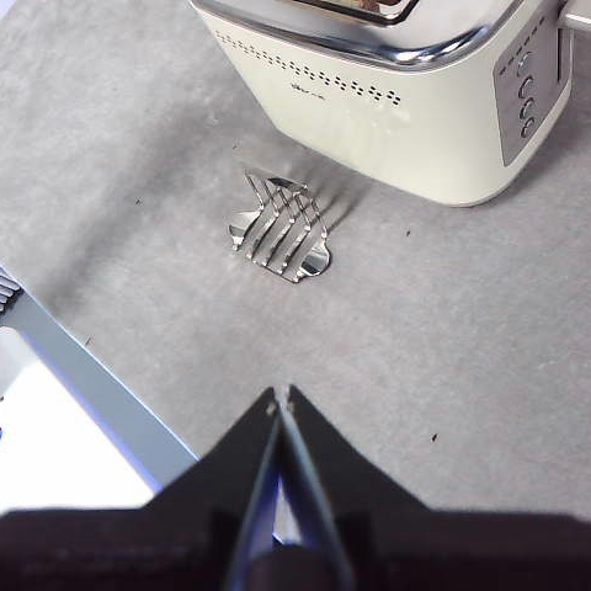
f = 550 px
[request] You're looking through the wrist camera. How would you move to aim straight at the toaster at (x=395, y=86)? No need to be exact. Reply in plain English.
[reply] 65 millimetres to the right and 67 millimetres up, roughly.
[request] Approach-axis distance from fingertips to the toaster at (x=395, y=86), please. No need to be exact. Reply in plain English.
[reply] Roughly 236 millimetres ahead of the tips.
[request] Do you know how far the fingertips are from the rack at (x=281, y=224)? No need to be exact. Reply in plain English.
[reply] I estimate 398 millimetres.
